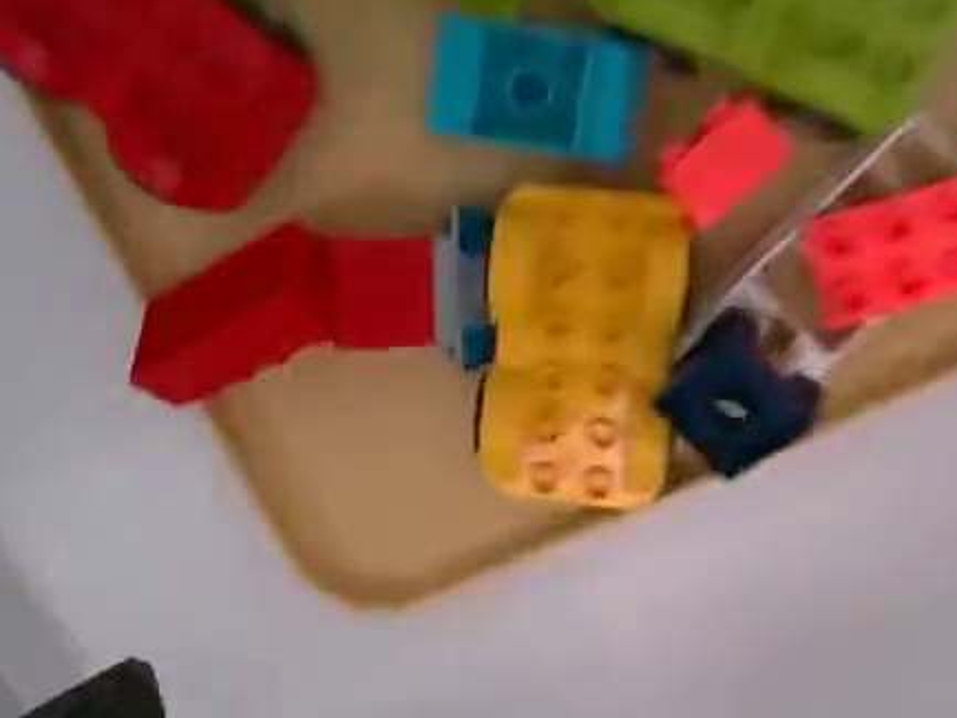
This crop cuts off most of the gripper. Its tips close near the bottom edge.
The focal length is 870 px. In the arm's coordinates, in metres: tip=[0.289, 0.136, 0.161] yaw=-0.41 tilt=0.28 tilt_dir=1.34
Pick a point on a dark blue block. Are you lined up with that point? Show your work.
Dark blue block: pixel (739, 398)
Spot straight below the gripper: (615, 407)
Gap right in the image ≈ 0.034 m
Gap up in the image ≈ 0.006 m
Image right, in the arm's axes = (cos(yaw), sin(yaw)) = (cos(-0.41), sin(-0.41)) = (0.917, -0.399)
Image up, in the arm's axes = (-sin(yaw), cos(yaw)) = (0.399, 0.917)
Move = gap right × image right + gap up × image up = 0.034 × (0.917, -0.399) + 0.006 × (0.399, 0.917) = (0.034, -0.008) m
Target = tip + move = (0.289, 0.136) + (0.034, -0.008) = (0.323, 0.128) m
Distance to move = √(0.034² + (-0.008)²) = 0.035 m
Lined up (within 0.02 m)? 0.035 ≥ 0.02, so no
